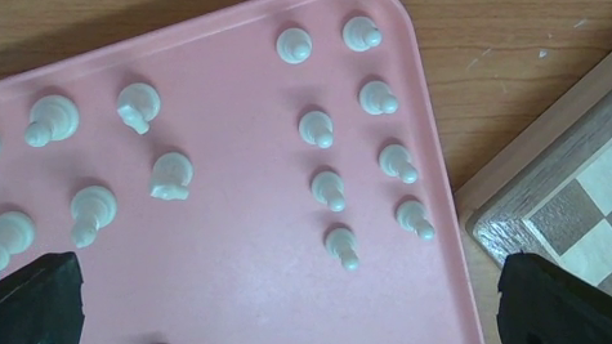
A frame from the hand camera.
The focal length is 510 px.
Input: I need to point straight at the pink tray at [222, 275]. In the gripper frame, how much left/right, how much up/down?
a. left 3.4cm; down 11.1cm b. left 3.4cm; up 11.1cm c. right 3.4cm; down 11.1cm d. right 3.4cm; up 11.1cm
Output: a
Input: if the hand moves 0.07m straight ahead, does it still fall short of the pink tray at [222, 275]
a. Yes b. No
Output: a
